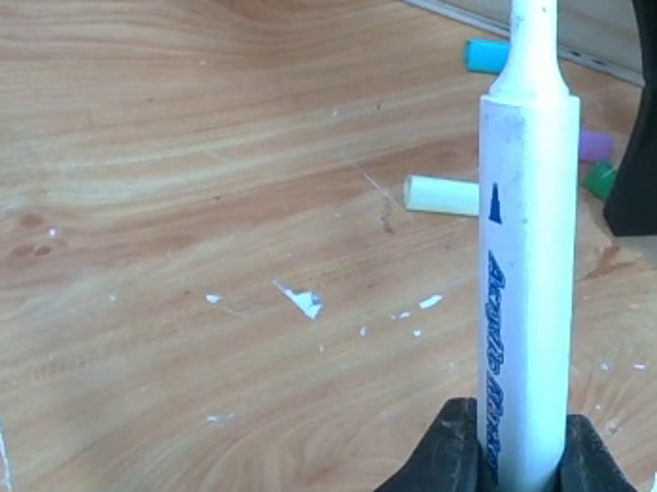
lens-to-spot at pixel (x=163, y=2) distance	33.3 centimetres
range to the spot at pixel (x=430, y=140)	31.7 centimetres
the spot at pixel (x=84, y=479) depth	23.7 centimetres
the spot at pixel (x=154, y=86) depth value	31.2 centimetres
